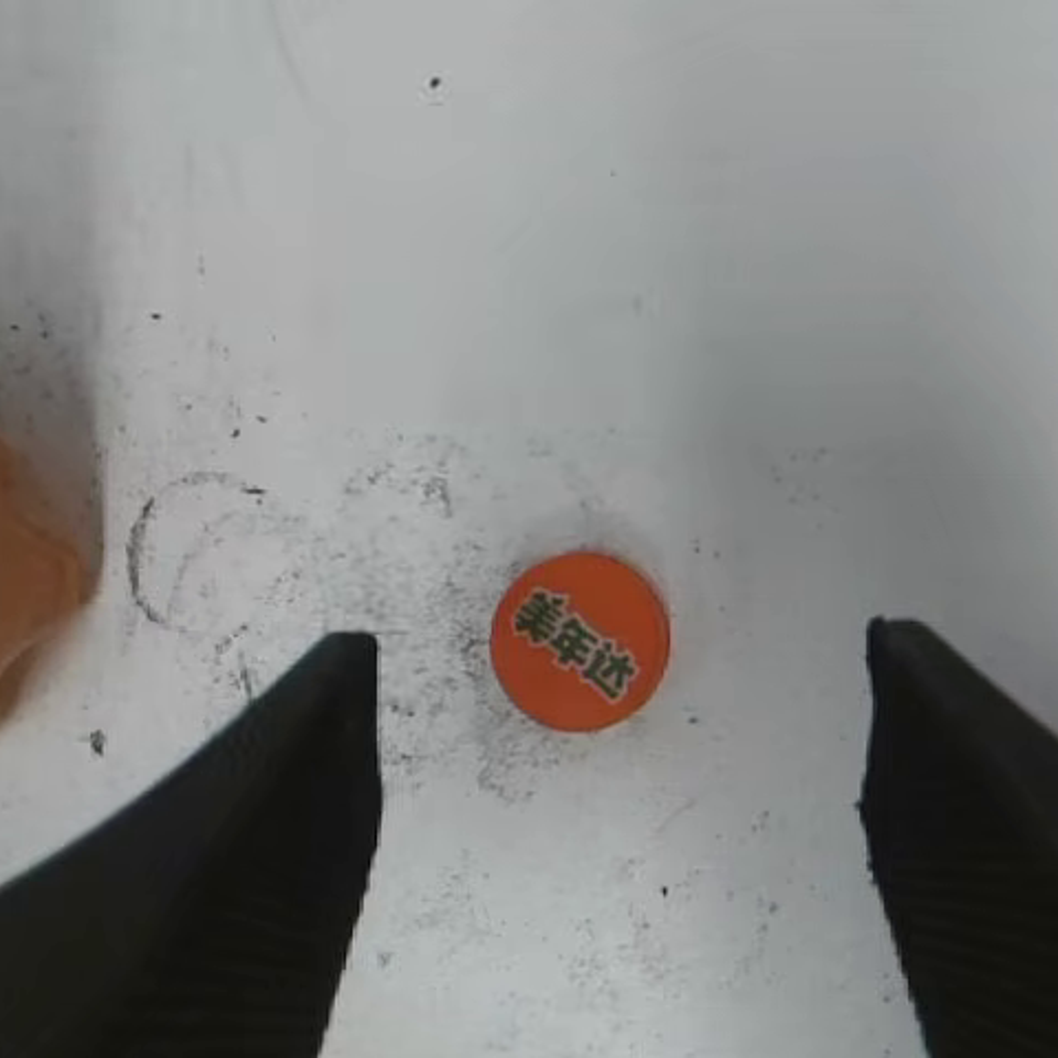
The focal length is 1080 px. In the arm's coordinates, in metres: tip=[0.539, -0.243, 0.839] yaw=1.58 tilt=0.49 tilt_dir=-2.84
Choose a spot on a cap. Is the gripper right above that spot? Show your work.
Cap: pixel (580, 640)
Going straight down, the gripper lands at: (668, 658)
Gap right in the picture ≈ -0.014 m
Gap up in the picture ≈ 0.003 m
Picture right, in the arm's axes = (cos(yaw), sin(yaw)) = (cos(1.58), sin(1.58)) = (-0.009, 1.000)
Picture up, in the arm's axes = (-sin(yaw), cos(yaw)) = (-1.000, -0.009)
Move = gap right × picture right + gap up × picture up = -0.014 × (-0.009, 1.000) + 0.003 × (-1.000, -0.009) = (-0.003, -0.014) m
Goal = tip + move = (0.539, -0.243) + (-0.003, -0.014) = (0.536, -0.257) m
Distance to move = √((-0.003)² + (-0.014)²) = 0.014 m
Lined up (within 0.02 m)? 0.014 < 0.02, so yes
